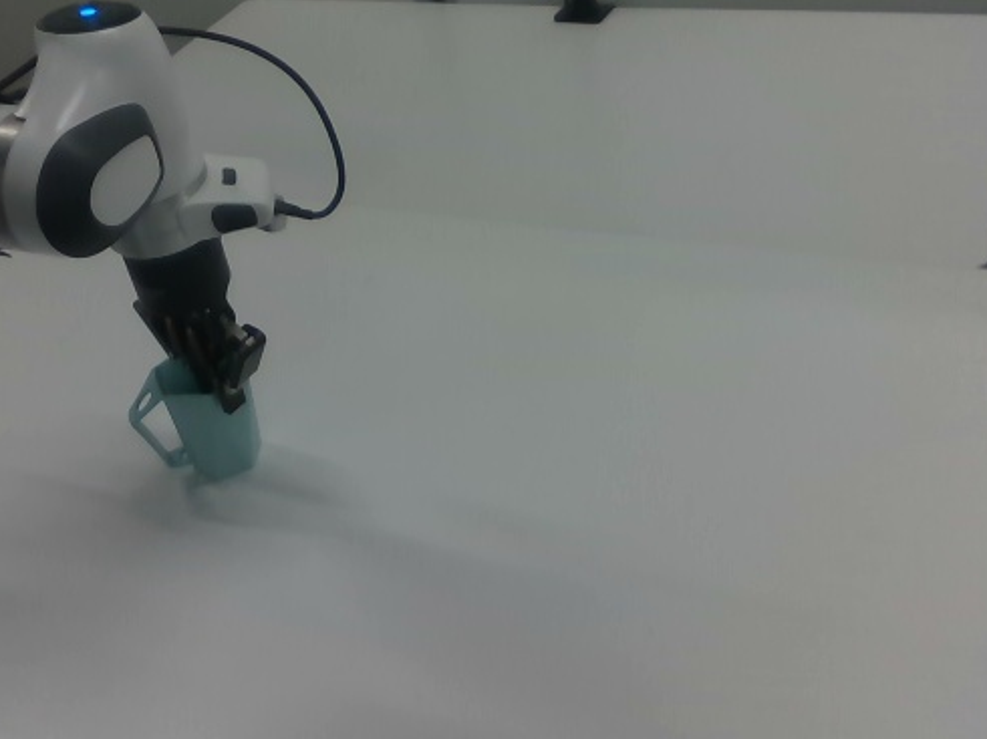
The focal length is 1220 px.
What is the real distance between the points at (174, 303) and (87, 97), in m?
0.197
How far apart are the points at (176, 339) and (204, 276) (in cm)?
8.9
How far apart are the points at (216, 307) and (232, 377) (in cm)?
6.5
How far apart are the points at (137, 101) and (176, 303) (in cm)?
17.5
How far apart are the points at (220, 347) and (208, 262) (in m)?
0.091
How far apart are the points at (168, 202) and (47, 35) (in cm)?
14.1
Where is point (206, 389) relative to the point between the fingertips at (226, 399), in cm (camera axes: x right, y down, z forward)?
-1.6, -0.9, -0.4
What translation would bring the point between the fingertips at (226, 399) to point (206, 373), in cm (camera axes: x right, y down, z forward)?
-1.6, -2.3, -1.0
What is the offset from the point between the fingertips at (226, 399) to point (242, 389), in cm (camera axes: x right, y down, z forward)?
1.7, -1.1, -2.5
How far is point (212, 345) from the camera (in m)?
0.968
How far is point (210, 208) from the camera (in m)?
0.877
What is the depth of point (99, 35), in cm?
78.7
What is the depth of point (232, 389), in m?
1.001
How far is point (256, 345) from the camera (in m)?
0.951
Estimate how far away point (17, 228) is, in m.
0.766
